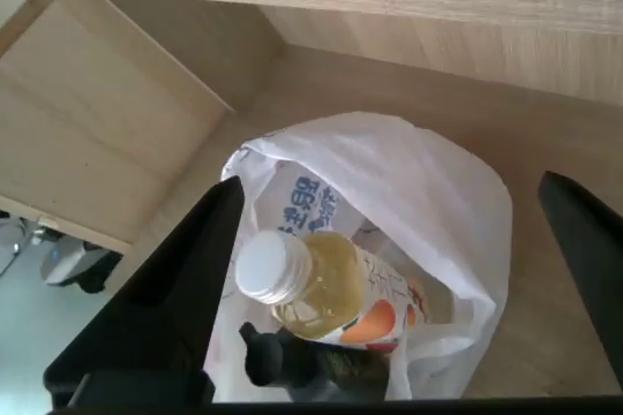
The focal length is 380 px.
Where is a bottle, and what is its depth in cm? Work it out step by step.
Pixel: (342, 300)
Edges: (300, 336), (356, 247)
Size in pixels = sqrt((356 - 300)**2 + (336 - 247)**2) = 105 px
True size ~ 6.2 cm
Distance = focal length * true size / size in pixels = 380 * 6.2 / 105 = 22.4 cm
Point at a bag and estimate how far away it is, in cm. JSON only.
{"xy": [413, 183], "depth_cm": 27.3}
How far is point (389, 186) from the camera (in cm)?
26.5
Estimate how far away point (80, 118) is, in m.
0.495
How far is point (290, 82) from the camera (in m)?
0.595
